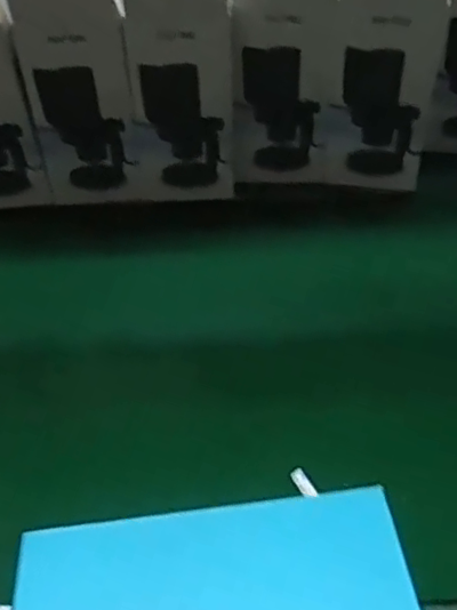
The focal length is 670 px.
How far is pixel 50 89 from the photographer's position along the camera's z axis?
29.08 inches

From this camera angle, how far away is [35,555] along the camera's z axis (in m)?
0.266

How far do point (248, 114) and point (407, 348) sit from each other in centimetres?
34.6

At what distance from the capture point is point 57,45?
714 millimetres

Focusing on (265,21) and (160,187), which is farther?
(160,187)

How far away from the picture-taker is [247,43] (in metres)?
0.737

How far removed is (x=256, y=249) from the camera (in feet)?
2.976

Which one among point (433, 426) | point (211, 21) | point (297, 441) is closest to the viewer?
point (211, 21)

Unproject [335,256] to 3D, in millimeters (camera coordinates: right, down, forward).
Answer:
(141, -64, 877)

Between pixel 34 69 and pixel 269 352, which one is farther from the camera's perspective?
pixel 269 352

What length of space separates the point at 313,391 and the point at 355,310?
11.9cm

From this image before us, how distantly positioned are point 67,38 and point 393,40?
35.3cm

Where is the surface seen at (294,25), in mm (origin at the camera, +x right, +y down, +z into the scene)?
(72, -306, 717)

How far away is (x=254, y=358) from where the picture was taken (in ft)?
2.971

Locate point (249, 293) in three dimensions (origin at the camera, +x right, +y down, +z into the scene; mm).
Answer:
(29, -17, 912)

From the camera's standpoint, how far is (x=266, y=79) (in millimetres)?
764

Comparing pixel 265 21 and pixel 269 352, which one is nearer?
pixel 265 21

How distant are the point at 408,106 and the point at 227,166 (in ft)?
0.724

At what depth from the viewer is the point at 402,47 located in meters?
0.712

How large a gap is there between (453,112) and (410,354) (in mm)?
316

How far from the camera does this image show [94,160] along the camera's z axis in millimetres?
795

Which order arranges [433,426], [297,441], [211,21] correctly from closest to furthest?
[211,21] → [433,426] → [297,441]
